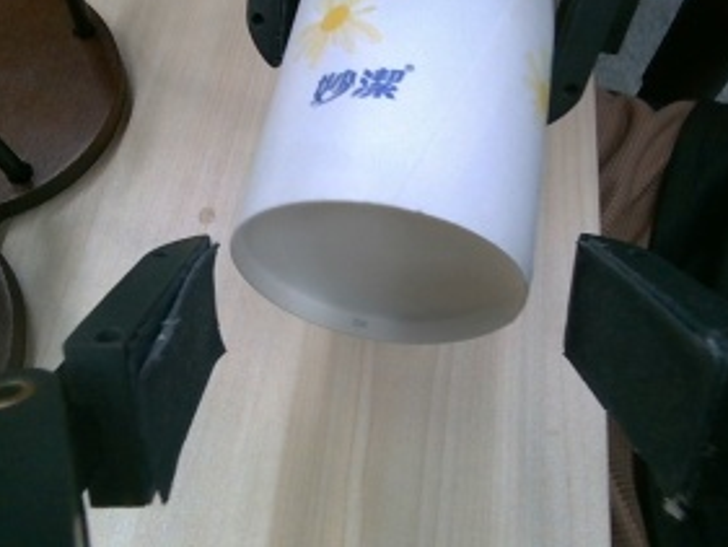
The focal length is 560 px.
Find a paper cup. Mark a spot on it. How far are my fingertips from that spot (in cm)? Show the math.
Where the fingertips would meet: at (385, 273), depth: about 11.4 cm
Paper cup: at (384, 239), depth: about 9.0 cm
Ahead = object depth - fingertip depth = 9.0 - 11.4 = -2.4 cm
Right of the fingertips: about -0.2 cm
Down from the fingertips: about -0.7 cm
Straight-line distance = sqrt(ahead^2 + right^2 + down^2) = sqrt((-2.4)^2 + (-0.2)^2 + (-0.7)^2) = 2.5 cm
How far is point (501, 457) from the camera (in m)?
0.184
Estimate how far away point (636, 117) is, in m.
0.329
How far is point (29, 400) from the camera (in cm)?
6.2
